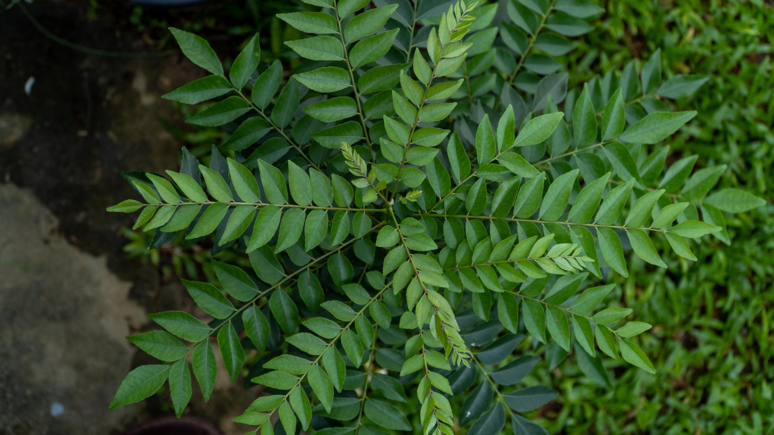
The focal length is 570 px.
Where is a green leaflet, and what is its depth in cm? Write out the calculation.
Location: (140, 384)
Endpoints: (110, 405), (168, 365)
Size in the image = √((168 − 110)² + (405 − 365)²) = 70 px
Real size ≈ 4.2 cm
Depth = focal length × real size ÷ size in the image = 570 × 4.2 ÷ 70 = 34.2 cm
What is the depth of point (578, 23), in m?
0.438
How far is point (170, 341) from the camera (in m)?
0.352
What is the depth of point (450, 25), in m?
0.284
